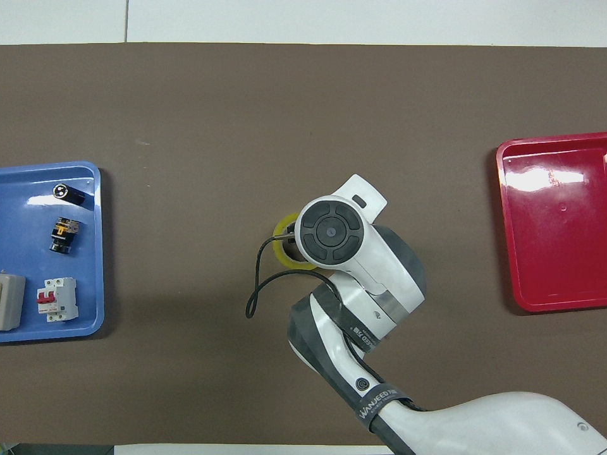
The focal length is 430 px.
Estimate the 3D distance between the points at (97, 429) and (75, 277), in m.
0.29
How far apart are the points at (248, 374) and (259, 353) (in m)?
0.04
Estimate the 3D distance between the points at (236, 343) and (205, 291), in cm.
11.7
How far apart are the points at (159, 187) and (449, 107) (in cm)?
61.1
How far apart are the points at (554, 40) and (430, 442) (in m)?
0.88
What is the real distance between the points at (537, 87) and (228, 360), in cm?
82.5
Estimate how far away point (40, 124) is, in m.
0.88
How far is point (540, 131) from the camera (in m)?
0.88
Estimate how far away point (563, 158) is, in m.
0.87
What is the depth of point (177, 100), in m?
0.89
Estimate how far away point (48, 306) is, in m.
0.77
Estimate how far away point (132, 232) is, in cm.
85.0
